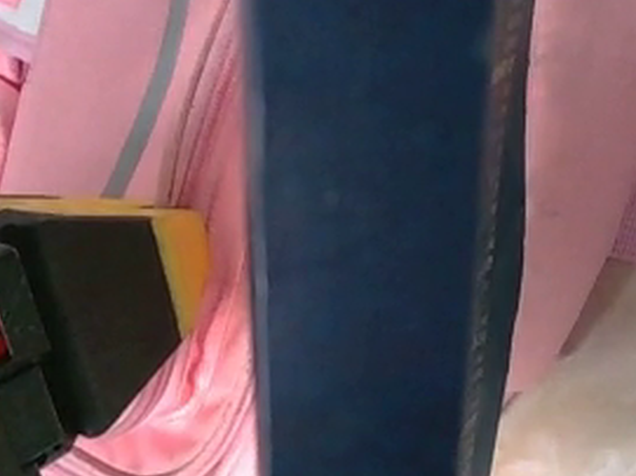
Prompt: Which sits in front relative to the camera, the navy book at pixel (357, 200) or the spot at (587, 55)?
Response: The navy book at pixel (357, 200).

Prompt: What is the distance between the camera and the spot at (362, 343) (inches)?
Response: ~1.8 inches.

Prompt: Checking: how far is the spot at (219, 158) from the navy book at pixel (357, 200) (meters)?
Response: ~0.236 meters.

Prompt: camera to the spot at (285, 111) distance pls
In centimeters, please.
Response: ~4.2 centimeters.

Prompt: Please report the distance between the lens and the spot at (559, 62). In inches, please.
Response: ~9.1 inches.

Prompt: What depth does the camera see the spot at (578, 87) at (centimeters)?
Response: ~22.9 centimeters.

